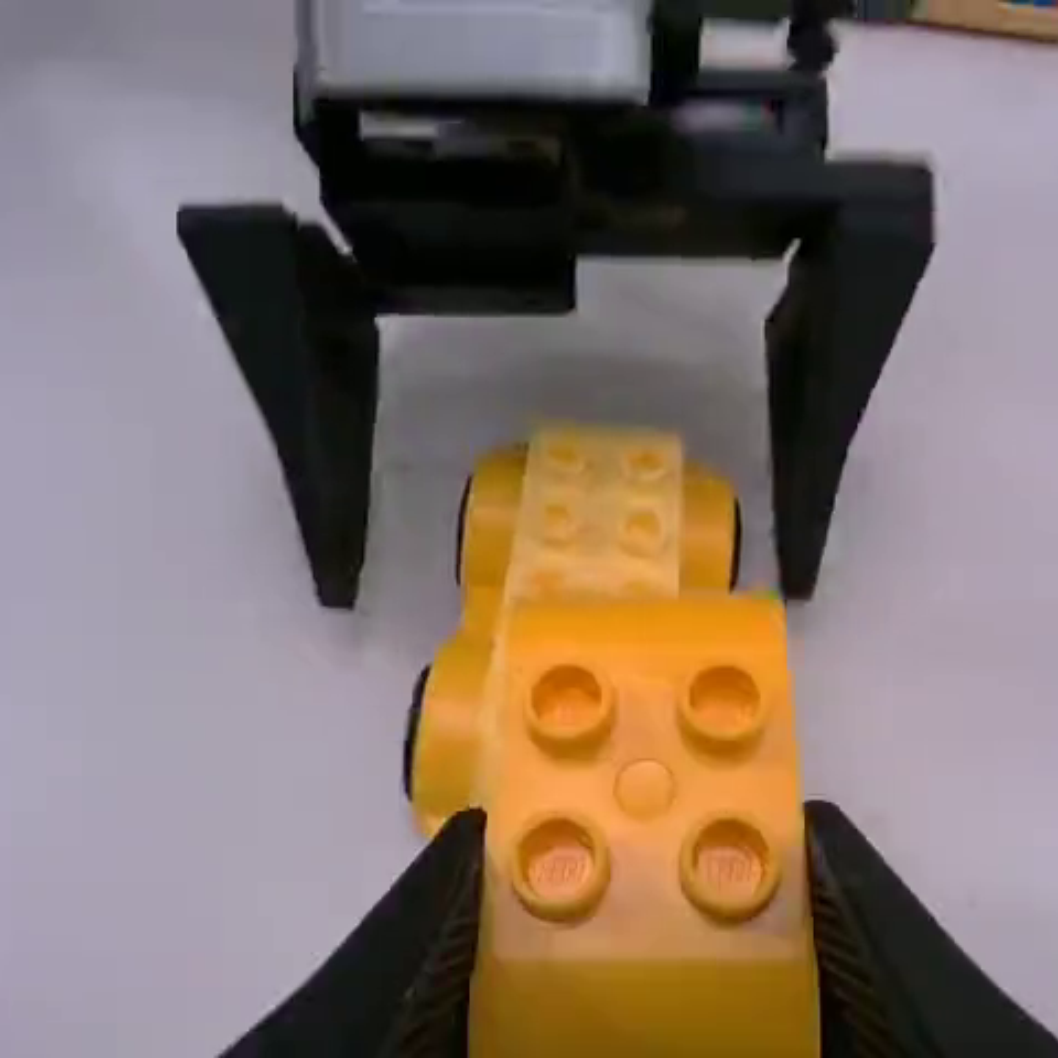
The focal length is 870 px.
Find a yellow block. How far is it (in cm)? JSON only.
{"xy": [649, 924], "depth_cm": 8.0}
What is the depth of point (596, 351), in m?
0.255
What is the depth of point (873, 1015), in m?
0.066
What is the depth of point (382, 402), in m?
0.235
